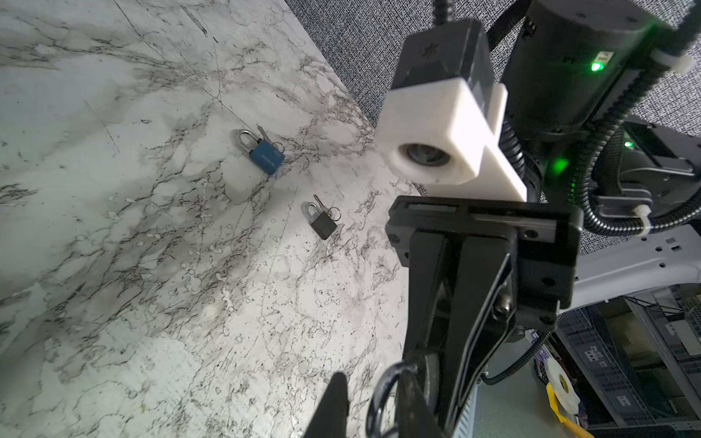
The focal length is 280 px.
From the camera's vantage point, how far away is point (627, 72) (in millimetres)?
139

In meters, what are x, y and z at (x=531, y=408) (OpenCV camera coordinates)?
(0.380, 0.372, 0.561)

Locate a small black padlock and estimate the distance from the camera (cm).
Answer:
[323, 223], 39.7 cm

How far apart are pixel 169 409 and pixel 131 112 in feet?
0.848

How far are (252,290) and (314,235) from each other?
115 millimetres

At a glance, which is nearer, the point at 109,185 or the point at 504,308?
the point at 504,308

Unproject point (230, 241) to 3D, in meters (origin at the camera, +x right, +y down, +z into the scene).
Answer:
(-0.123, 0.023, 0.304)

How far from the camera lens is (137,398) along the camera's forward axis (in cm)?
20.6

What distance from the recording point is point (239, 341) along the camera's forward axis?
0.265 m

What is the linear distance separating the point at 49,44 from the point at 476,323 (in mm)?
408

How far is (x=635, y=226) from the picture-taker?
7.45 inches

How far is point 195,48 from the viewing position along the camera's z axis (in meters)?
0.399

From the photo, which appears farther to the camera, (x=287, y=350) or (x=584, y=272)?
(x=584, y=272)

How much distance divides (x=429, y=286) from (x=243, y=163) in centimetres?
29.9

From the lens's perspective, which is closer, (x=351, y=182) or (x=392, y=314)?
(x=392, y=314)

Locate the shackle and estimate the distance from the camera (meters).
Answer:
[375, 408], 0.075 meters

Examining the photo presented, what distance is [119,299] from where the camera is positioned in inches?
8.91

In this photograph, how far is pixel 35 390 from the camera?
7.17 inches

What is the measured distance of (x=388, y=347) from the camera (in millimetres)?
382
